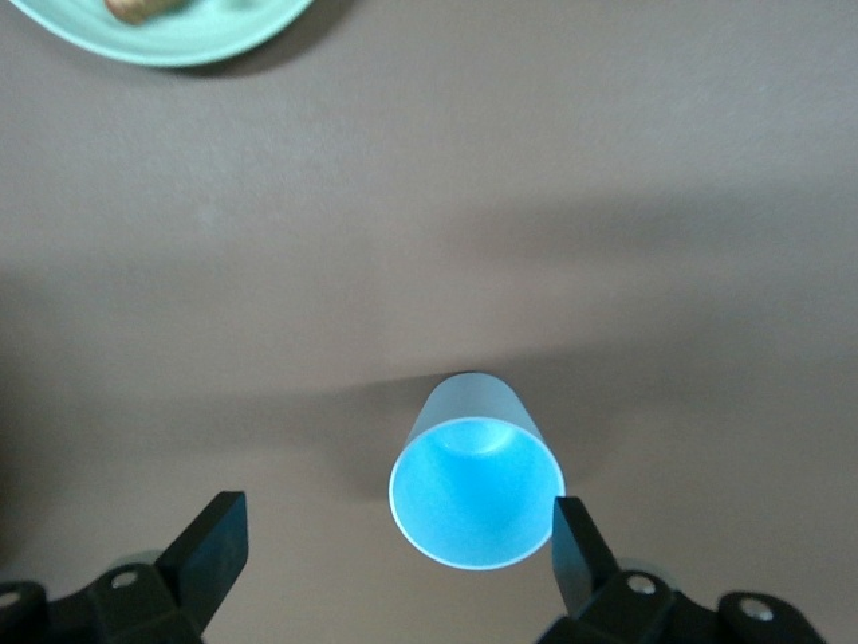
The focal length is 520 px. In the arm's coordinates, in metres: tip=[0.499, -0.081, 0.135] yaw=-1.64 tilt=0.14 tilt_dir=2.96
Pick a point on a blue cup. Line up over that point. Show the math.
Blue cup: at (475, 476)
Where the gripper would land: (412, 429)
Gap right in the image ~ 0.032 m
Gap up in the image ~ -0.053 m
Image right, in the arm's axes = (cos(yaw), sin(yaw)) = (cos(-1.64), sin(-1.64)) = (-0.069, -0.998)
Image up, in the arm's axes = (-sin(yaw), cos(yaw)) = (0.998, -0.069)
Move = gap right * image right + gap up * image up = 0.032 * (-0.069, -0.998) + (-0.053) * (0.998, -0.069) = (-0.055, -0.028) m
New position = tip + move = (0.499, -0.081) + (-0.055, -0.028) = (0.444, -0.109) m
Length of the move = sqrt((-0.055)**2 + (-0.028)**2) = 0.062 m
Already lined up (within 0.02 m)? 0.062 >= 0.02, so no
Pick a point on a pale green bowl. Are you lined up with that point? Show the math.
Pale green bowl: at (204, 32)
Where the gripper would land: (412, 429)
Gap right in the image ~ -0.097 m
Gap up in the image ~ 0.181 m
Image right, in the arm's axes = (cos(yaw), sin(yaw)) = (cos(-1.64), sin(-1.64)) = (-0.069, -0.998)
Image up, in the arm's axes = (-sin(yaw), cos(yaw)) = (0.998, -0.069)
Move = gap right * image right + gap up * image up = -0.097 * (-0.069, -0.998) + 0.181 * (0.998, -0.069) = (0.187, 0.084) m
New position = tip + move = (0.499, -0.081) + (0.187, 0.084) = (0.686, 0.003) m
Length of the move = sqrt(0.187**2 + 0.084**2) = 0.205 m
Lined up (within 0.02 m)? 0.205 >= 0.02, so no
